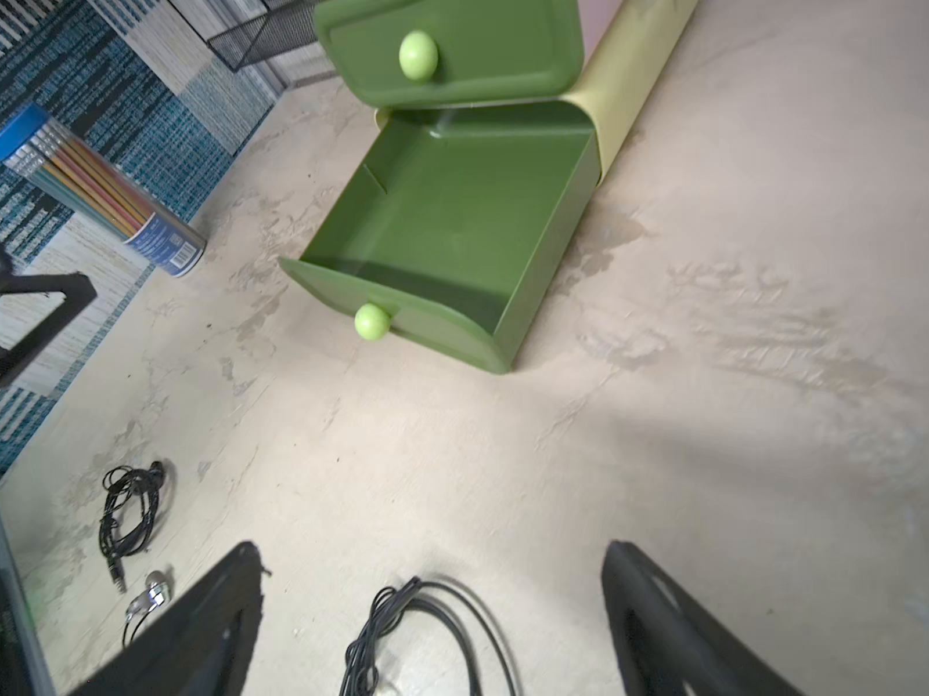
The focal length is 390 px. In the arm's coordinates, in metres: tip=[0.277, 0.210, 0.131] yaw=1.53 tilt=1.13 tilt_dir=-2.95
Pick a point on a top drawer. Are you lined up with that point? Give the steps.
Top drawer: pixel (411, 51)
Going straight down, the gripper lands at: (548, 602)
Offset right in the picture ≈ -0.013 m
Offset up in the picture ≈ 0.263 m
Picture right, in the arm's axes = (cos(yaw), sin(yaw)) = (cos(1.53), sin(1.53)) = (0.041, 0.999)
Picture up, in the arm's axes = (-sin(yaw), cos(yaw)) = (-0.999, 0.041)
Move = offset right * picture right + offset up * picture up = -0.013 * (0.041, 0.999) + 0.263 * (-0.999, 0.041) = (-0.263, -0.002) m
New position = tip + move = (0.277, 0.210) + (-0.263, -0.002) = (0.014, 0.208) m
Distance to move = sqrt((-0.263)^2 + (-0.002)^2) = 0.263 m
Lined up (within 0.02 m)? 0.263 >= 0.02, so no
